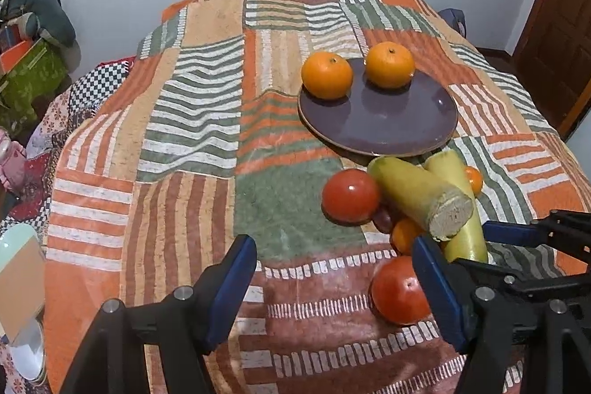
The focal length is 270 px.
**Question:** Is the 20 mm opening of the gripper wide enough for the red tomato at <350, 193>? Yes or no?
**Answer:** no

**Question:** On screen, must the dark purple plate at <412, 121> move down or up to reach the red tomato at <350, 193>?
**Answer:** down

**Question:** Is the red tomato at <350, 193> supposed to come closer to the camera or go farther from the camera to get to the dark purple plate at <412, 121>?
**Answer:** farther

